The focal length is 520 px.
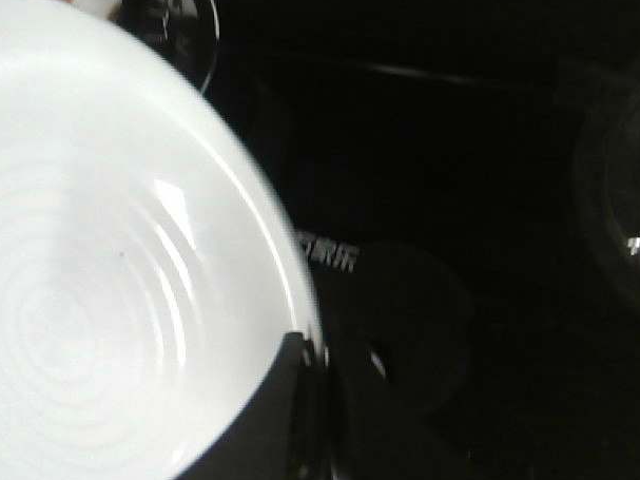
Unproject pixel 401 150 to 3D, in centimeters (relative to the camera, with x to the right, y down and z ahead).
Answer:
(5.0, -5.6, 32.2)

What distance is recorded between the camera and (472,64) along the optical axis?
1.032ft

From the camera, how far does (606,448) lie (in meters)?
0.267

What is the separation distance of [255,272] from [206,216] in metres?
0.019

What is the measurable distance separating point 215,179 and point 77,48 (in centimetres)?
4.7

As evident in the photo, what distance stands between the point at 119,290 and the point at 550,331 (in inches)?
9.15

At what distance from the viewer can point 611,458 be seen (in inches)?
10.48

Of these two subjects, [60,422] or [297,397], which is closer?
[297,397]

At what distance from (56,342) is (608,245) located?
25.7 cm

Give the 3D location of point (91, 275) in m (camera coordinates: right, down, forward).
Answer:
(-0.060, 0.009, 0.136)

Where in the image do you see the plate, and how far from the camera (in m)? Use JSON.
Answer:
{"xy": [104, 251], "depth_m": 0.134}

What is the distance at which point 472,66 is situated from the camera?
12.38 inches

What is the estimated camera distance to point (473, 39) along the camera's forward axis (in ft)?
1.039

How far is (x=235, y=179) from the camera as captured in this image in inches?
4.80

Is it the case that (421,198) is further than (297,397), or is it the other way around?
(421,198)

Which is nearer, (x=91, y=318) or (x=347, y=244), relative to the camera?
(x=91, y=318)

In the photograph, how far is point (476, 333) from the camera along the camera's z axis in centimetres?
29.5

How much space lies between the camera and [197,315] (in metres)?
0.131
